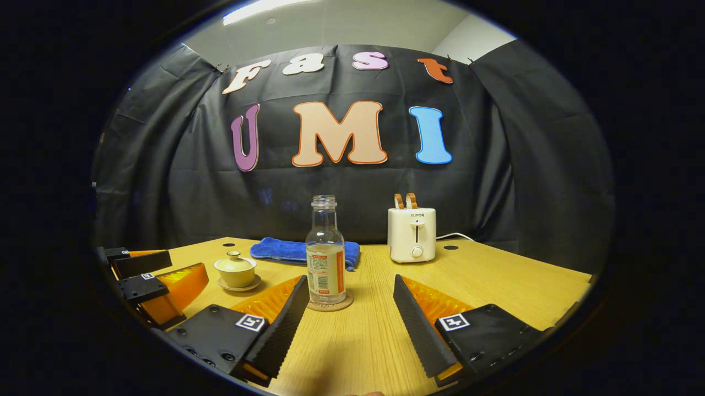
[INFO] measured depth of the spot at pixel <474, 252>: 487 millimeters.
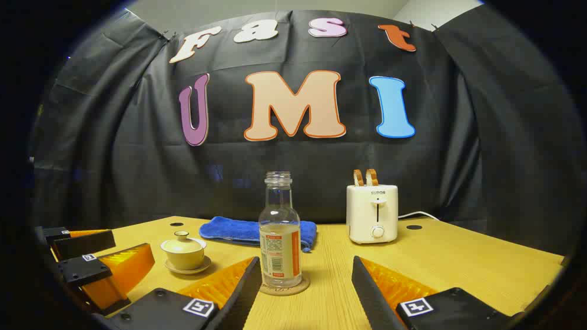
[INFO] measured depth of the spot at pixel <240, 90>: 745 millimeters.
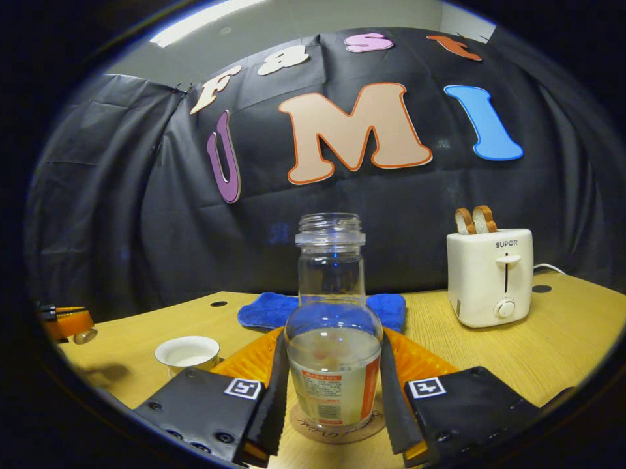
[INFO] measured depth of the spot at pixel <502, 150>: 341 millimeters.
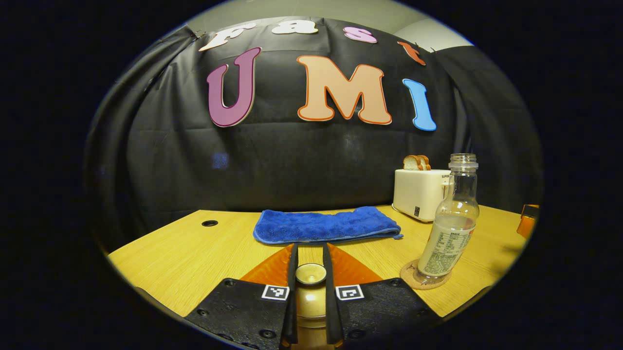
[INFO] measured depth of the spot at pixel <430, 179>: 326 millimeters.
